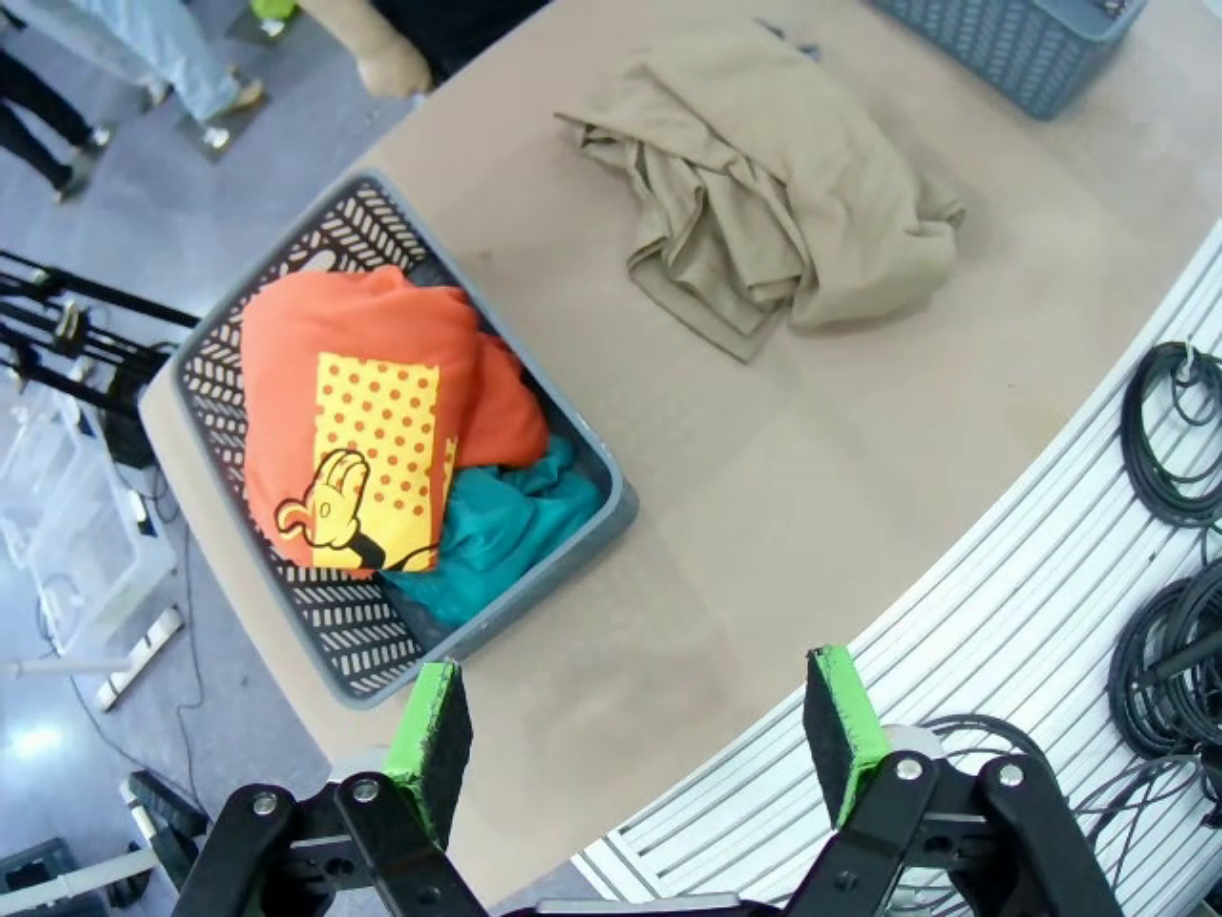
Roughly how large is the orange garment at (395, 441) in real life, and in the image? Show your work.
Actual size ≈ 18.6 cm
Edge pixels: (389, 266), (400, 568)
Apparent size = √((400 - 389)² + (568 - 266)²) = 302 px
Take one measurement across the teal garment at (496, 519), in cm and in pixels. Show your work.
Actual size ≈ 15.5 cm
Edge pixels: (407, 594), (573, 455)
Apparent size = √((573 - 407)² + (594 - 455)²) = 217 px
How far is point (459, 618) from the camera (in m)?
0.462
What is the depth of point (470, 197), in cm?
55.9
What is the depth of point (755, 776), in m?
0.575
